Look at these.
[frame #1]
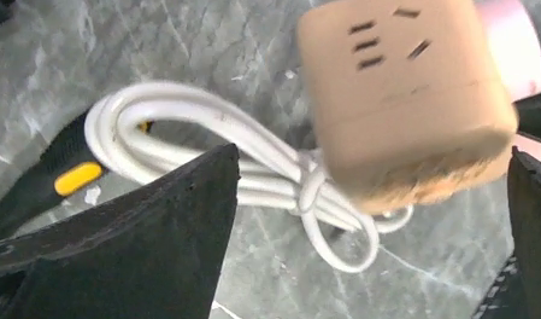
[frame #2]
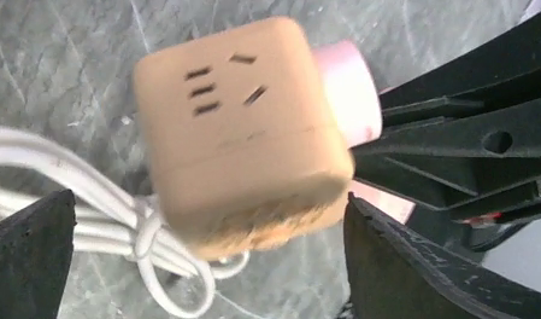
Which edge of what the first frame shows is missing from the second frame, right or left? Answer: left
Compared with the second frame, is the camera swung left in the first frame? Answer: yes
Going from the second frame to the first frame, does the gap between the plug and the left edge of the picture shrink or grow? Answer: grow
